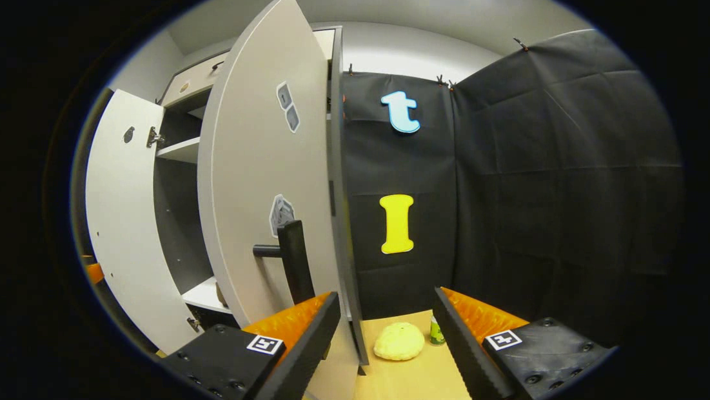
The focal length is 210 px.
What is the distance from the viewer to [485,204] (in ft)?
2.796

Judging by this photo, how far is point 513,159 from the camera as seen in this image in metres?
0.660

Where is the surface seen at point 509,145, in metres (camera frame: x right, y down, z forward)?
(0.646, -0.269, 0.667)

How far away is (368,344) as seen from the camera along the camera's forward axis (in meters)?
0.623

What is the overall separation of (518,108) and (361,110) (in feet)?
2.481

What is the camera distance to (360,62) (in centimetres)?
98.5

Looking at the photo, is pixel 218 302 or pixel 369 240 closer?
pixel 218 302

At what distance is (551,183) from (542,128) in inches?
9.39

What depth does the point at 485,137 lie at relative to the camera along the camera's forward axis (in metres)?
0.812

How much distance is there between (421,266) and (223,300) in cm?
97.1

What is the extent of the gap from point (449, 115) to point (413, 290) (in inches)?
46.89

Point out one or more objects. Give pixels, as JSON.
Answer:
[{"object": "small green can", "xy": [438, 332]}, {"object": "wooden floor", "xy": [404, 384]}]

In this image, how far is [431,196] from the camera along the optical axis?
1044 mm

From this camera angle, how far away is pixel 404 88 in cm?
102.0

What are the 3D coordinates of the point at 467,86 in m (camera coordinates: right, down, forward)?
(0.605, -0.733, 0.870)

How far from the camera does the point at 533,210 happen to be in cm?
57.6

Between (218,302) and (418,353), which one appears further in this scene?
(418,353)
